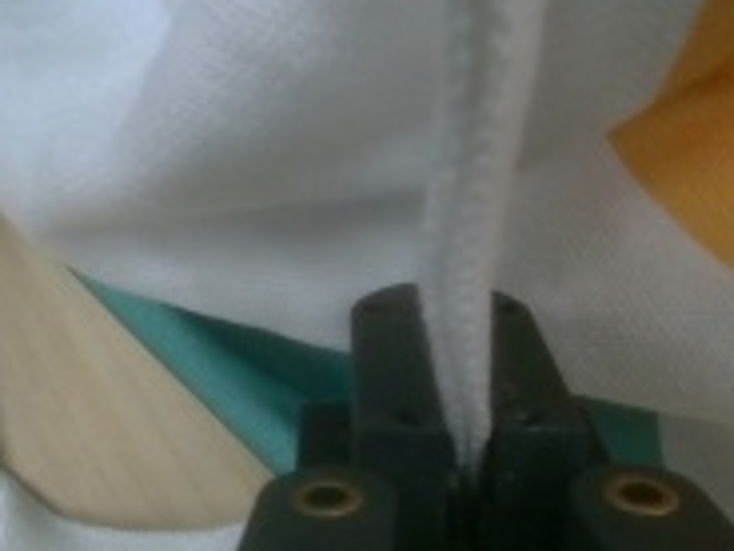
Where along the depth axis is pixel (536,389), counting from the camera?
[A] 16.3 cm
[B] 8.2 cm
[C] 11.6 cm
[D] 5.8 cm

B

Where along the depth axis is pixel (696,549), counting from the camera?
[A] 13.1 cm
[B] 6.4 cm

B

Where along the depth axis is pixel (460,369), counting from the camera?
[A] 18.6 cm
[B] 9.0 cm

B

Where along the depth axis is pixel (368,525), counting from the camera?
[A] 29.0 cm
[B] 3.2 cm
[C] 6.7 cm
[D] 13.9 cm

C

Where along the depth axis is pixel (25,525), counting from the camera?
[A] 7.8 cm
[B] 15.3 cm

B

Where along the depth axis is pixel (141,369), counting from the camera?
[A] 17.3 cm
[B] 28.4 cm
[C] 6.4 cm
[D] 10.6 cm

A

